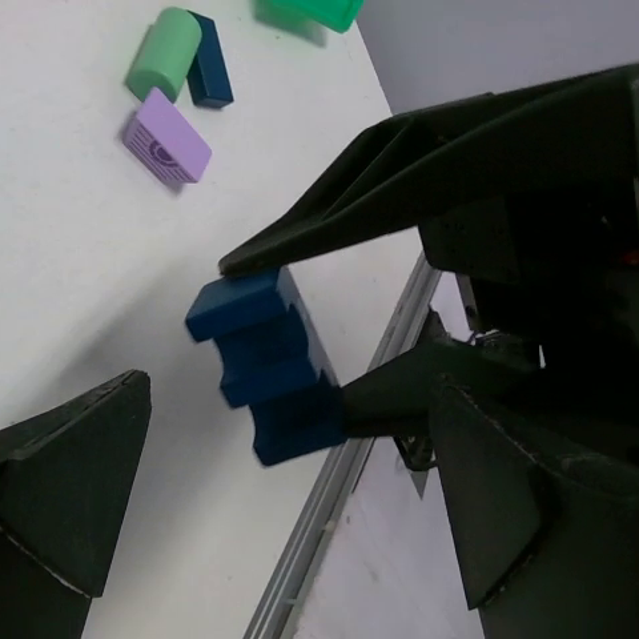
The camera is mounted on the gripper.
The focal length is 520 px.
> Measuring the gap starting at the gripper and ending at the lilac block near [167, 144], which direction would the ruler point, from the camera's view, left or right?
Left.
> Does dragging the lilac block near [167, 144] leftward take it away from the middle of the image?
Yes.
